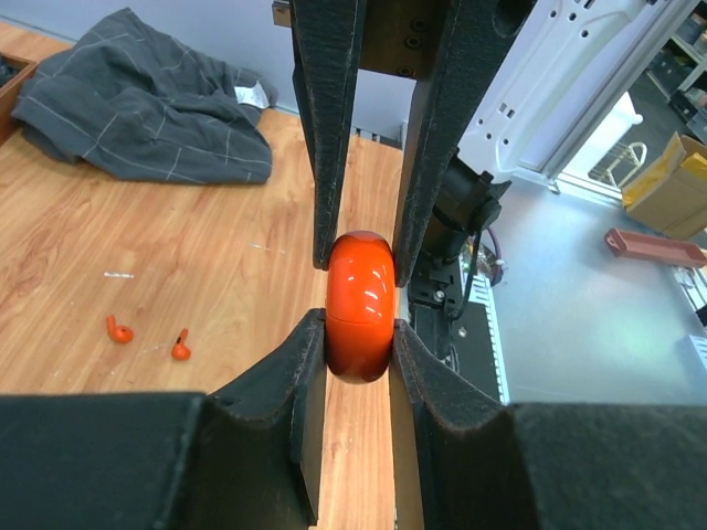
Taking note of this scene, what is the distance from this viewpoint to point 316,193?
124 millimetres

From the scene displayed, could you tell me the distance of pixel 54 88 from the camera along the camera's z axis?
0.461m

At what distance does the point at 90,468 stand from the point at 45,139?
0.573 m

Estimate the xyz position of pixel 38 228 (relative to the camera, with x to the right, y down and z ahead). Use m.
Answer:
(-0.322, -0.041, 0.426)

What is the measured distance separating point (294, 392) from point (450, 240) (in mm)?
470

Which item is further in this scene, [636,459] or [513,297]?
[513,297]

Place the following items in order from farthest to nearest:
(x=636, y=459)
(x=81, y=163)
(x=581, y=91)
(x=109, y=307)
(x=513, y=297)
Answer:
(x=581, y=91) → (x=513, y=297) → (x=81, y=163) → (x=109, y=307) → (x=636, y=459)

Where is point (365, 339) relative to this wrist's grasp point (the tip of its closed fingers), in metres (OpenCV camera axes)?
(0.002, 0.001, -0.030)

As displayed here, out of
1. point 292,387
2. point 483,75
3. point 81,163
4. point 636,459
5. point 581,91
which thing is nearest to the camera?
point 636,459

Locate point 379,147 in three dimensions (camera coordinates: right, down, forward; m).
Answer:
(0.032, -0.201, 0.713)

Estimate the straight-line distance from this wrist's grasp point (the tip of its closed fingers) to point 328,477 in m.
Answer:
0.266

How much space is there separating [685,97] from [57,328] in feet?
16.380

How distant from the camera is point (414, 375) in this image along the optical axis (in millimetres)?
91

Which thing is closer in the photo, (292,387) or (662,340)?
(292,387)

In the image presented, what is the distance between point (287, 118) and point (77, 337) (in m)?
0.453

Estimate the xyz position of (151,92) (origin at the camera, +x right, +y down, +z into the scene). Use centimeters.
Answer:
(-26.9, -22.8, 55.1)

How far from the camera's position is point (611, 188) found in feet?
2.848

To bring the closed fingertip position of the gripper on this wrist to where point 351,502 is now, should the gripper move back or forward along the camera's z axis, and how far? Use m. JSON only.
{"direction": "forward", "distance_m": 0.206}

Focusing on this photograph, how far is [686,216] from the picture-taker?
2.539 feet

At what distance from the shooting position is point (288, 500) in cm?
7.2

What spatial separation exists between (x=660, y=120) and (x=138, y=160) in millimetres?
4144

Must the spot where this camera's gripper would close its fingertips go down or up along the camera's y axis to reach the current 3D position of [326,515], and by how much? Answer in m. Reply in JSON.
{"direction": "down", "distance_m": 0.180}

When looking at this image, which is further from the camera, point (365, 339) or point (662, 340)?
point (662, 340)

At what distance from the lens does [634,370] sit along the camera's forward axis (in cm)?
56.0

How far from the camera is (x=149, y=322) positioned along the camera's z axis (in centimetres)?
40.1

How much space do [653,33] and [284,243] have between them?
2.037 feet

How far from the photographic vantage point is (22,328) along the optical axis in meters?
0.362
